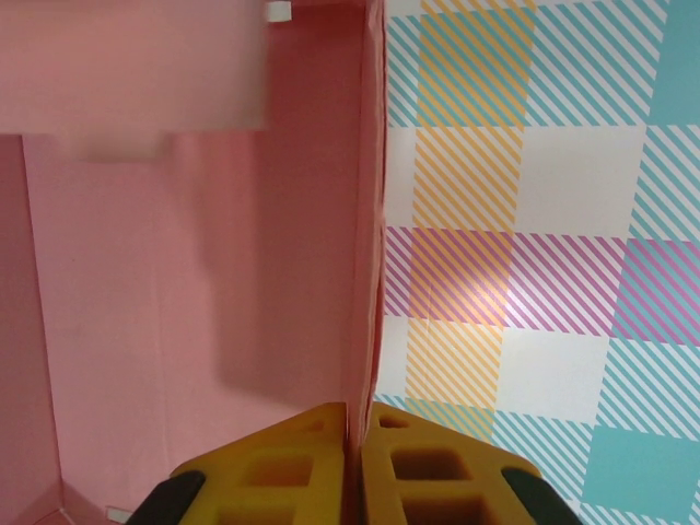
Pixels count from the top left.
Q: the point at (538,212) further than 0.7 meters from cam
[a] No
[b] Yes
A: [a] No
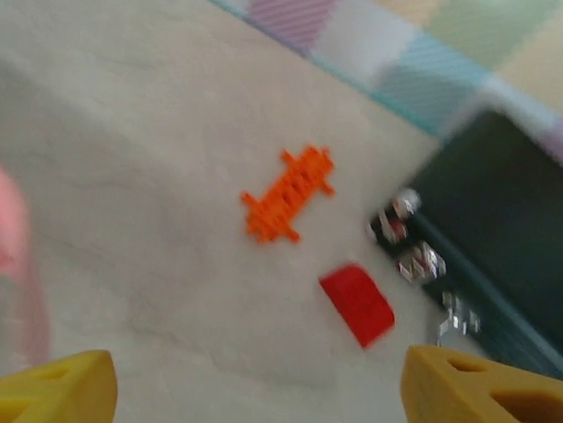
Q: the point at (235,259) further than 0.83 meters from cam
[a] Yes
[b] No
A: [b] No
